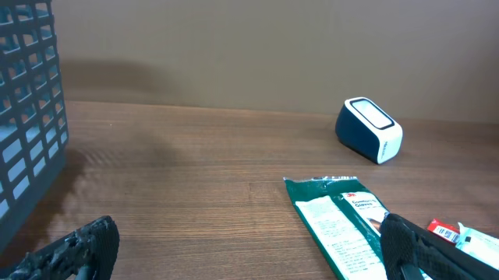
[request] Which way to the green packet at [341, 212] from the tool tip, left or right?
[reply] Right.
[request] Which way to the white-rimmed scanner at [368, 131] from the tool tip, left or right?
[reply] Right.
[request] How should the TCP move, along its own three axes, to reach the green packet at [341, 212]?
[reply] Right 12.0 cm, down 15.7 cm, forward 18.4 cm.
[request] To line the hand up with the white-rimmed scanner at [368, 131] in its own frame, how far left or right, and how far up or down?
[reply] Right 21.8 cm, down 11.7 cm.
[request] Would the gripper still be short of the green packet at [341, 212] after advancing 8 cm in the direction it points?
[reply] Yep.
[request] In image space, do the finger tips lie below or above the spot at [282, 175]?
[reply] Below.
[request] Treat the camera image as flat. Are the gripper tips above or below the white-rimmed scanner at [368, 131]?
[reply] Below.
